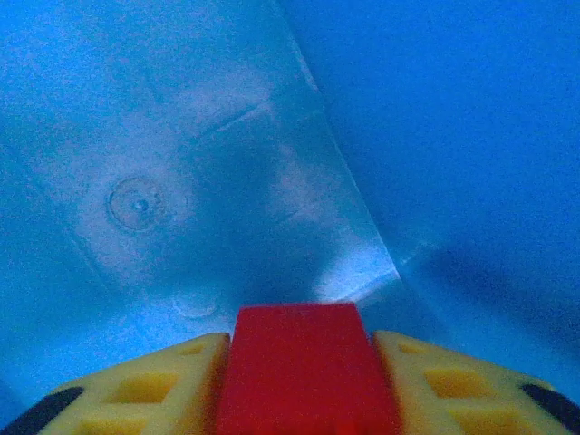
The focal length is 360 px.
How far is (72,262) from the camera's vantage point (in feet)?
0.343

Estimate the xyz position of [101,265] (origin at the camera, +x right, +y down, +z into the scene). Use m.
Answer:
(-0.058, 0.014, 0.106)

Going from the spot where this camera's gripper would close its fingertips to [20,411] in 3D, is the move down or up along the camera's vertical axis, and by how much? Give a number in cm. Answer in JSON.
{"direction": "down", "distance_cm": 2.5}

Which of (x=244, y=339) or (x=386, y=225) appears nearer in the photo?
(x=244, y=339)

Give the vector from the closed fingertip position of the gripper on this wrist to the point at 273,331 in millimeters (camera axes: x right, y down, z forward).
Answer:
(-6, -9, -13)

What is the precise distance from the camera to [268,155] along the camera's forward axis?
10.9 centimetres

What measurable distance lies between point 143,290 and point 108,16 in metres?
0.078

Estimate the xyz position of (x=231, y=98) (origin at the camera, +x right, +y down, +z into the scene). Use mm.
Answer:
(-18, -35, 104)

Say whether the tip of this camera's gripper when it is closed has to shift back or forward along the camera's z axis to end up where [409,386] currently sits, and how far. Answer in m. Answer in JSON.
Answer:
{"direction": "back", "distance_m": 0.029}

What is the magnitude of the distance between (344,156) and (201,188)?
0.045 m

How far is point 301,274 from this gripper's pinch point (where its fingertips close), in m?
0.029

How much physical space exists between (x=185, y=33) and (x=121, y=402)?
92 millimetres

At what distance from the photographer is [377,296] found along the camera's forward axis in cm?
12.3

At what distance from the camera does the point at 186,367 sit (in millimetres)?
71

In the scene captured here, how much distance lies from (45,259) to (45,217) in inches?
0.49

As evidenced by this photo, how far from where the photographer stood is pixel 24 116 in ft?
0.315

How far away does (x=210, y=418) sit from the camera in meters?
0.071

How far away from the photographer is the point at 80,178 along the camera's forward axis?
10.1cm

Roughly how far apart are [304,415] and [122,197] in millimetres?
79

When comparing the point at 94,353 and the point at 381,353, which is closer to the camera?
the point at 381,353

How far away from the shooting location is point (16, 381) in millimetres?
108

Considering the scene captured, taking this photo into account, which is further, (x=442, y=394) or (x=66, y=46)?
(x=66, y=46)

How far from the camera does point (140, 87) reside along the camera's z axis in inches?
3.91

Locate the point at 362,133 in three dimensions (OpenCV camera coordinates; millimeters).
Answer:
(18, -23, 96)

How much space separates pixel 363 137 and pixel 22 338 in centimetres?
11.7
